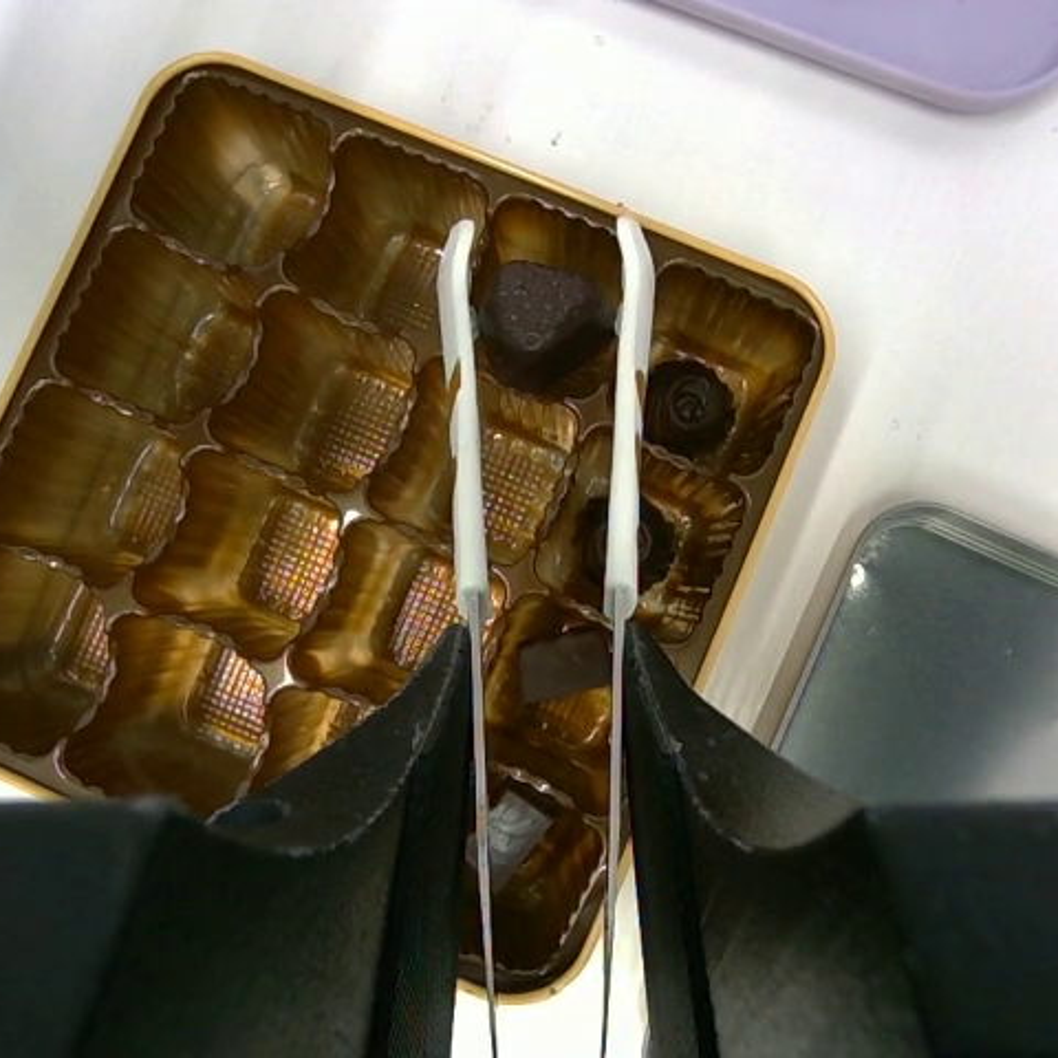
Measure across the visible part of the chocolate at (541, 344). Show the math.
Actual size ≈ 2.9 cm
Opposite edges: (531, 389), (559, 268)
Apparent size = √((559 − 531)² + (389 − 268)²) = 124 px
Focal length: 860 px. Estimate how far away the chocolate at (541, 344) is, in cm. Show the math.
Depth = focal length × actual size / apparent size = 860 × 2.9 / 124 = 20.1 cm
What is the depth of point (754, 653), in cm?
25.2
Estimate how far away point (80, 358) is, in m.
0.21
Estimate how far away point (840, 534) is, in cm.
25.4
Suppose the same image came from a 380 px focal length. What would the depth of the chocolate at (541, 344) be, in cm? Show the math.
Depth = focal length × actual size / apparent size = 380 × 2.9 / 124 = 8.9 cm
